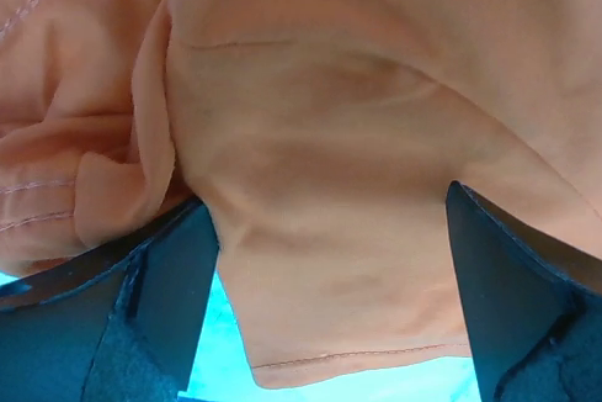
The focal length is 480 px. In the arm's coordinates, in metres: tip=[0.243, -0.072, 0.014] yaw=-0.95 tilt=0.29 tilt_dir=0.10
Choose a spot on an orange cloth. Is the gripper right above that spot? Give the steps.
Orange cloth: at (336, 28)
Spot straight below the gripper: (331, 199)
Gap right in the picture ≈ 0.002 m
Gap up in the picture ≈ 0.058 m
Picture right, in the arm's axes = (cos(yaw), sin(yaw)) = (cos(-0.95), sin(-0.95)) = (0.582, -0.813)
Picture up, in the arm's axes = (-sin(yaw), cos(yaw)) = (0.813, 0.582)
Move = gap right · picture right + gap up · picture up = 0.002 · (0.582, -0.813) + 0.058 · (0.813, 0.582) = (0.048, 0.032) m
Target = tip + move = (0.243, -0.072) + (0.048, 0.032) = (0.291, -0.040) m
Distance to move = √(0.048² + 0.032²) = 0.058 m
Lined up (within 0.02 m)? 0.058 ≥ 0.02, so no
